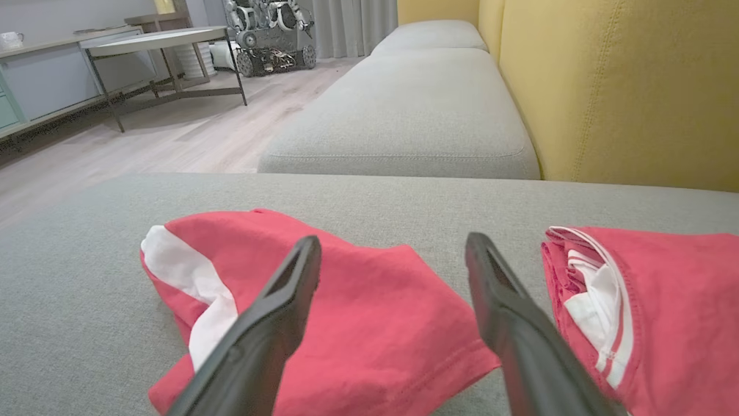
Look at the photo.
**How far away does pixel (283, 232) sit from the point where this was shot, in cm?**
26.0

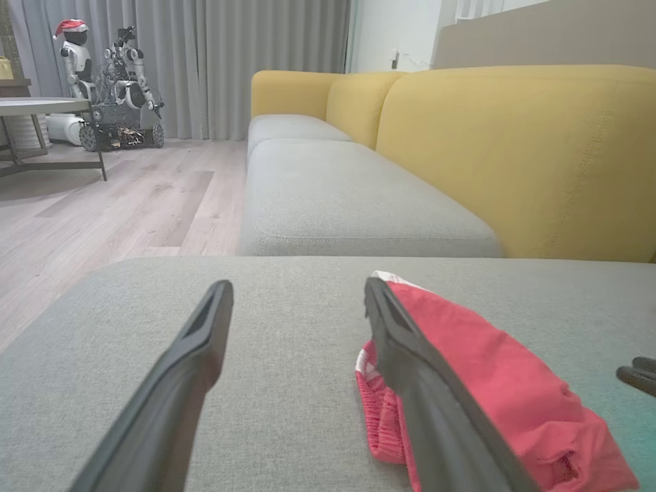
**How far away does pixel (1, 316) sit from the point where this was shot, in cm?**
80.7

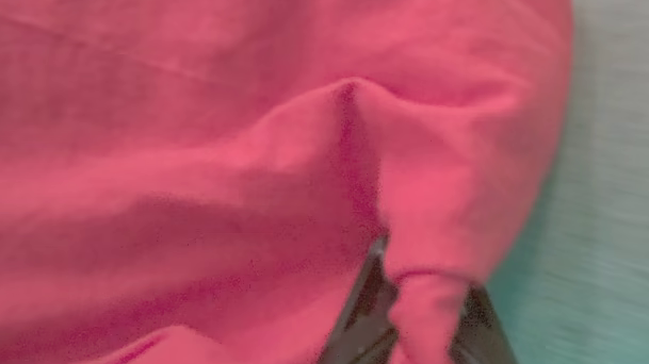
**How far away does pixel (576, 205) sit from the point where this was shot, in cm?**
10.1

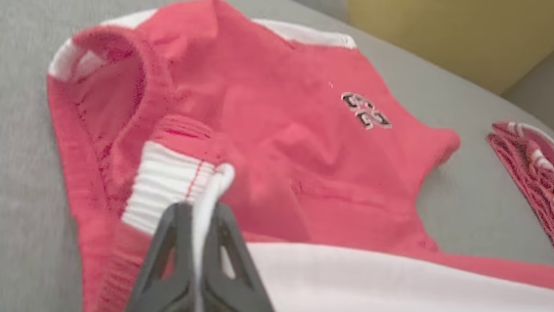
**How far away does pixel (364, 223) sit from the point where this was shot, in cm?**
27.4

